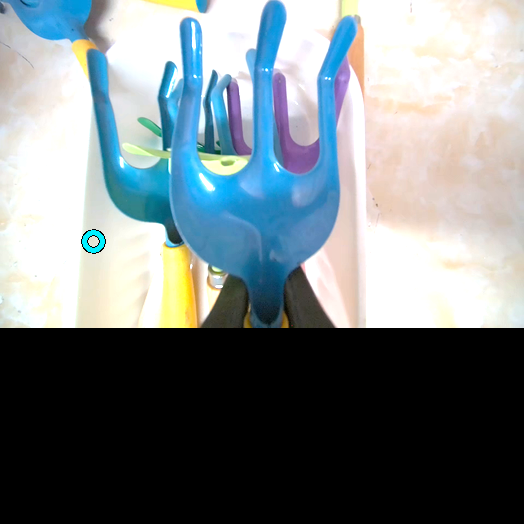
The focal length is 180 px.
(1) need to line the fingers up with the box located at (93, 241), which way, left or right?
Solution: left
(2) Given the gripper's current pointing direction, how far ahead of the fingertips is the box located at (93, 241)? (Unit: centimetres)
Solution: roughly 1.4 centimeters
